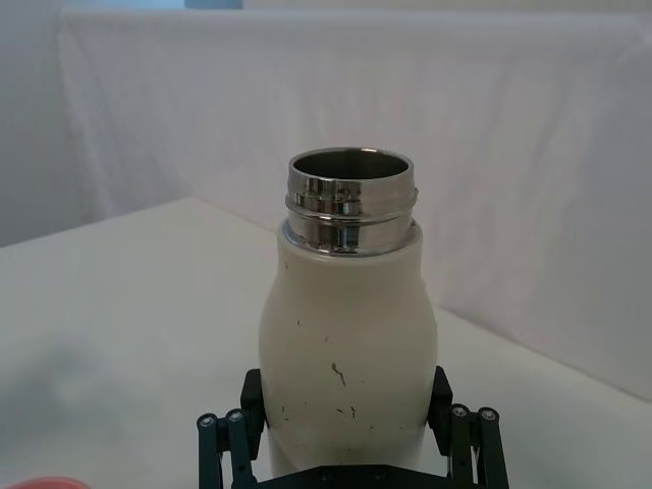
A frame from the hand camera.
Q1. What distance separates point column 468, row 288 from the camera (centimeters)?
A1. That's 43.7cm.

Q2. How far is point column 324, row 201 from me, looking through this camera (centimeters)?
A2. I'd estimate 11.6cm.

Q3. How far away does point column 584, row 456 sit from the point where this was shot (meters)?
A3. I'd say 0.289m.

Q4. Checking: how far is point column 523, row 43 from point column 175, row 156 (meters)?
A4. About 0.581m.

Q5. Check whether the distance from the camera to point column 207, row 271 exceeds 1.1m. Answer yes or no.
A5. No

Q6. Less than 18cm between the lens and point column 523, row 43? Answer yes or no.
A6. No

